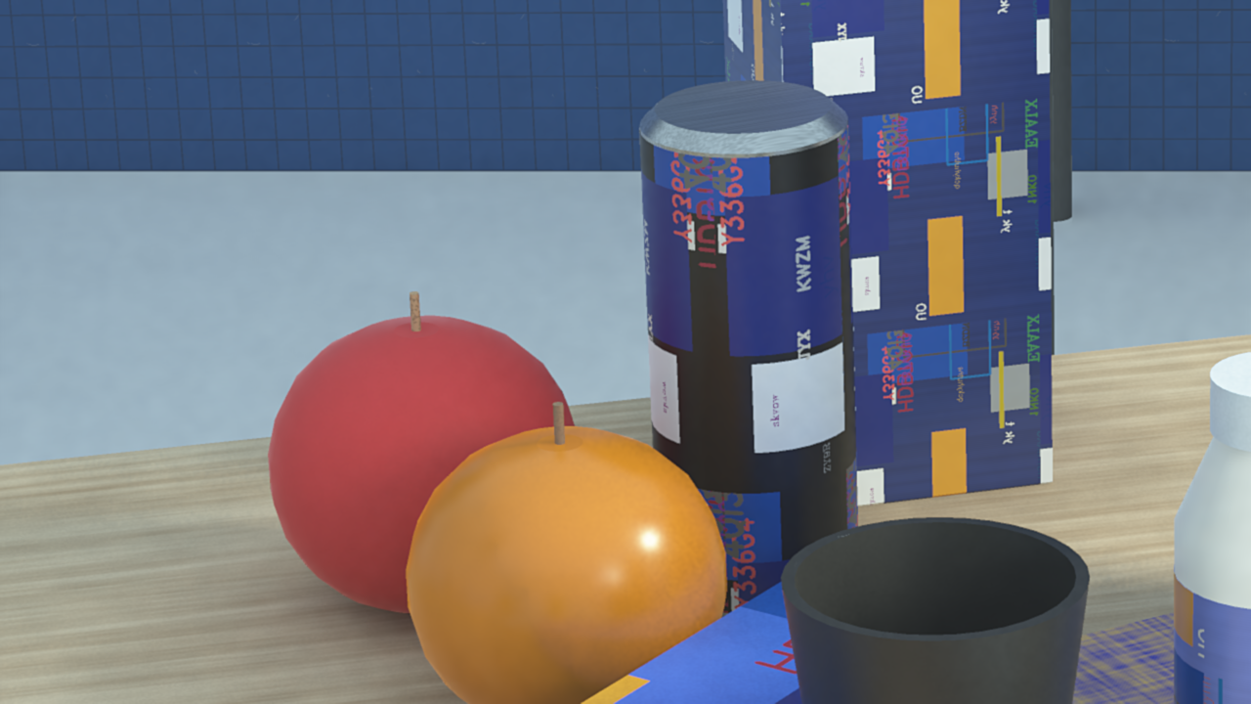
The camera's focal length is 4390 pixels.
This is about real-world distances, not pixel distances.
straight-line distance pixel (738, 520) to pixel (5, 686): 0.192 m
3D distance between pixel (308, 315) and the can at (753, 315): 2.081 m
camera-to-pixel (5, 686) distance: 1.123 m
